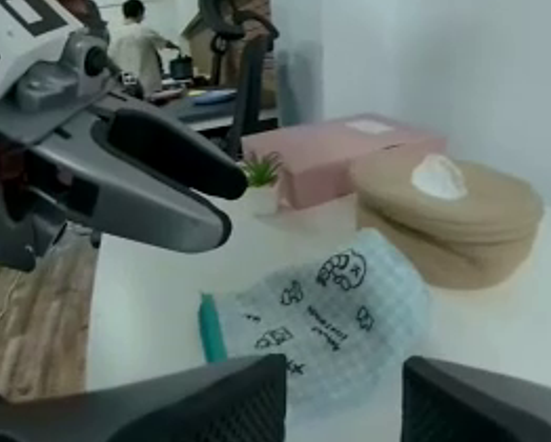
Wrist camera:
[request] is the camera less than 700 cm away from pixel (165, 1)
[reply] yes
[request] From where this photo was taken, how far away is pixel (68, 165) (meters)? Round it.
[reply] 0.14
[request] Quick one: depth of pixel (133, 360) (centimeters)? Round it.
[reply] 26
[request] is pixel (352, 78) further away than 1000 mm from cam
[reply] no
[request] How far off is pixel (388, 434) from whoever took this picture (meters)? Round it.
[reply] 0.18
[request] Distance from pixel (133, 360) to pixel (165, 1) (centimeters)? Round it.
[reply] 564
